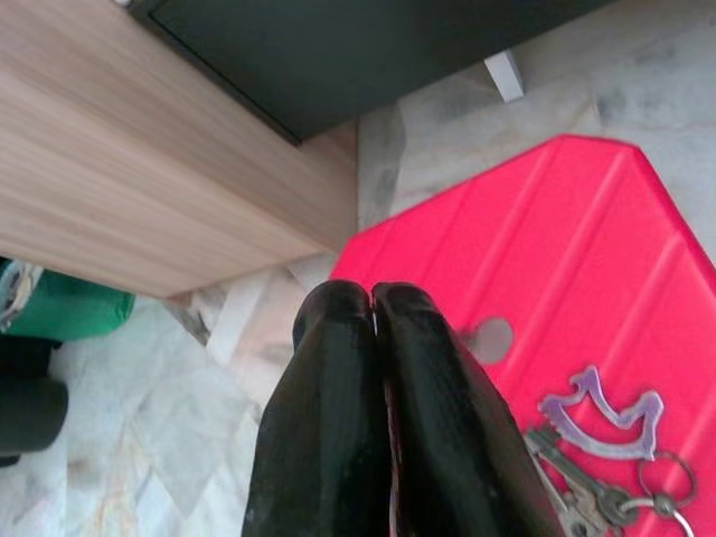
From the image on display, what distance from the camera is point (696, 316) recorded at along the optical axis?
9.61 inches

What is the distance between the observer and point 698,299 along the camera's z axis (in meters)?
0.246

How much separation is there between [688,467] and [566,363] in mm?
75

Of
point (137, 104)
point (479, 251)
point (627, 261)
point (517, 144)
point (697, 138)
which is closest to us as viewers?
point (627, 261)

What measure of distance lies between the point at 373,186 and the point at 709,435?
0.848 meters

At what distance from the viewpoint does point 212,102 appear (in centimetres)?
70.9

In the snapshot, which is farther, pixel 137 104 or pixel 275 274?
pixel 275 274

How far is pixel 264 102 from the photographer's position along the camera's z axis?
75.6 centimetres

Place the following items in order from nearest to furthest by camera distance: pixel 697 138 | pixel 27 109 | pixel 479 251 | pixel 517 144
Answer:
pixel 479 251, pixel 27 109, pixel 697 138, pixel 517 144

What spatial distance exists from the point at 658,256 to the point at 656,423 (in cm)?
9.5

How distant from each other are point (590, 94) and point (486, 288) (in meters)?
0.669

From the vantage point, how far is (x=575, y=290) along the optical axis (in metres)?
0.285

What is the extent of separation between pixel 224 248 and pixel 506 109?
62.5cm

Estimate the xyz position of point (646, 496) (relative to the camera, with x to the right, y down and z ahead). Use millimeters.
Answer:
(147, 120, 230)

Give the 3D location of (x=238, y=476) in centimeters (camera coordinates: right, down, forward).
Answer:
(-26.3, 46.2, 96.9)

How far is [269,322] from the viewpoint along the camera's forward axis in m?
1.062

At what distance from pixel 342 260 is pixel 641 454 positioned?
26.2cm

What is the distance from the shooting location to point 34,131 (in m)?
0.555

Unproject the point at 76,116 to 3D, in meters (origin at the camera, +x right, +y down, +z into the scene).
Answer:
(-0.339, -0.175, 0.534)

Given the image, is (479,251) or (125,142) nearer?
(479,251)

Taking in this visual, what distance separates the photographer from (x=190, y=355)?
1193 mm

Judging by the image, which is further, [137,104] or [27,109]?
[137,104]

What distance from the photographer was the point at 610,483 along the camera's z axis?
0.786 ft
